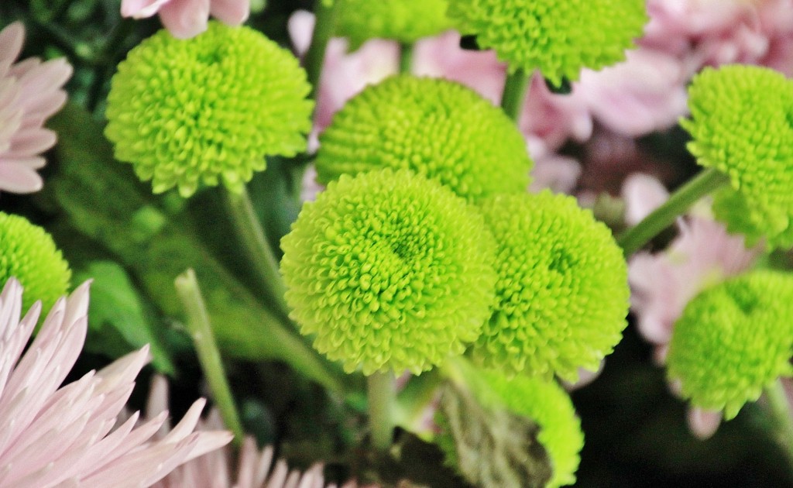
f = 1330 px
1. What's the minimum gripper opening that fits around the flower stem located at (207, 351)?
0.3 centimeters
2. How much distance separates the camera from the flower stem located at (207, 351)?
19.2 centimeters
